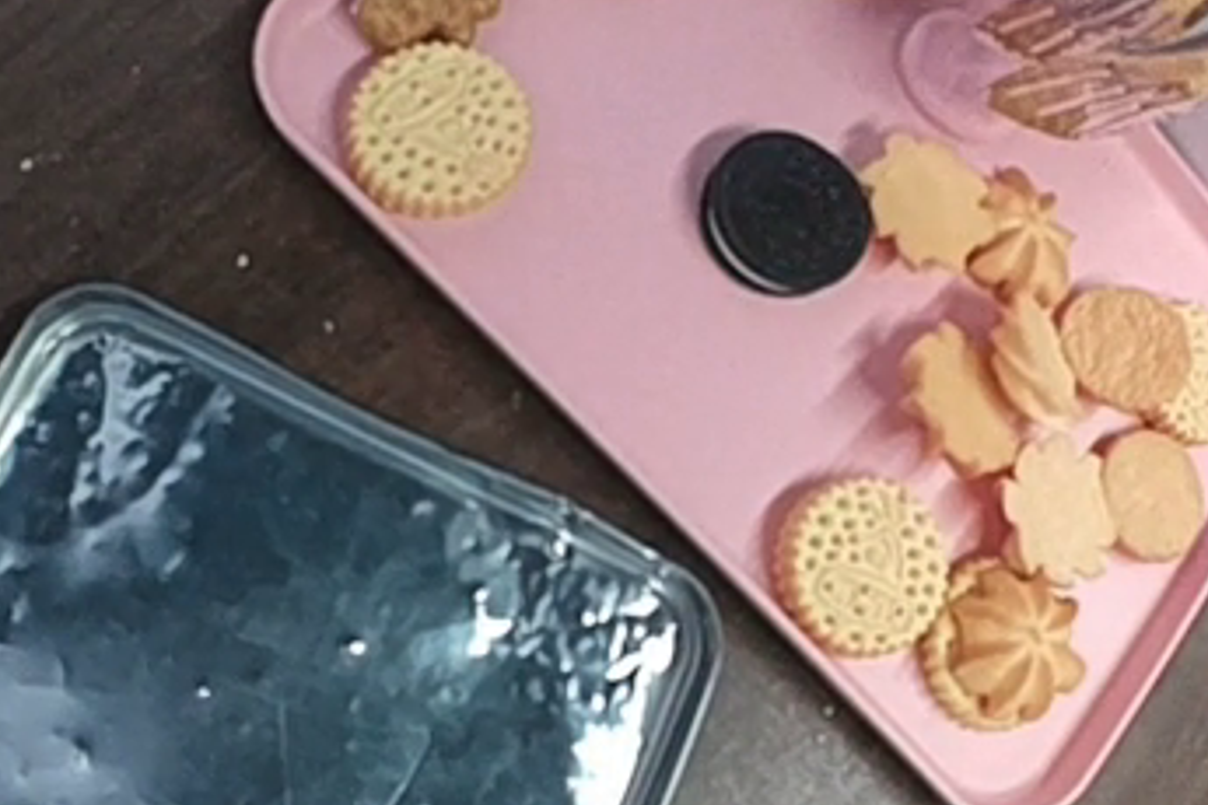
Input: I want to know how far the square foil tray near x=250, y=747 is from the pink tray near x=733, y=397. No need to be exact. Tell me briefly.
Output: Estimated: 149 mm.
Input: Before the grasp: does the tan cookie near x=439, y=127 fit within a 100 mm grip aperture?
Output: yes
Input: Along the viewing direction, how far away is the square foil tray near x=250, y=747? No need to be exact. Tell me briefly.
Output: Estimated at 260 mm.
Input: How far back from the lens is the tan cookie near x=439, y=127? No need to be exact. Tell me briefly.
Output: Approximately 280 mm.
